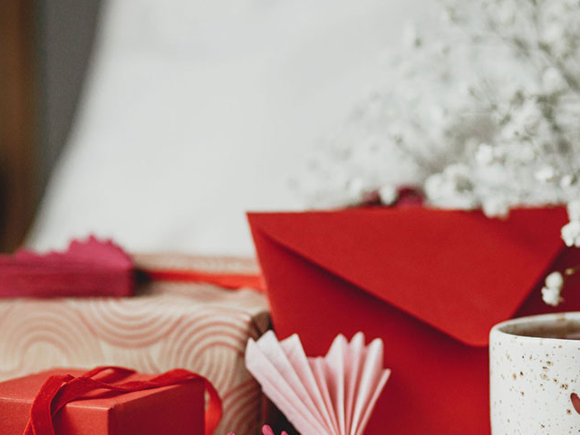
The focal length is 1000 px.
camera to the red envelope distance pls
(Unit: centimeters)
45.1cm.
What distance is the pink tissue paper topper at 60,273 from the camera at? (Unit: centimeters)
50.3cm.
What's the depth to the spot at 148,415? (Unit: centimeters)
40.2cm.
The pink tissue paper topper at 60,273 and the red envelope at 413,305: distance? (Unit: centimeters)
18.5cm.
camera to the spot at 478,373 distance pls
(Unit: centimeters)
46.9cm.
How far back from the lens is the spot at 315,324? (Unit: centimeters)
46.2cm.
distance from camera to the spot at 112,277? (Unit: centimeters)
50.5cm.
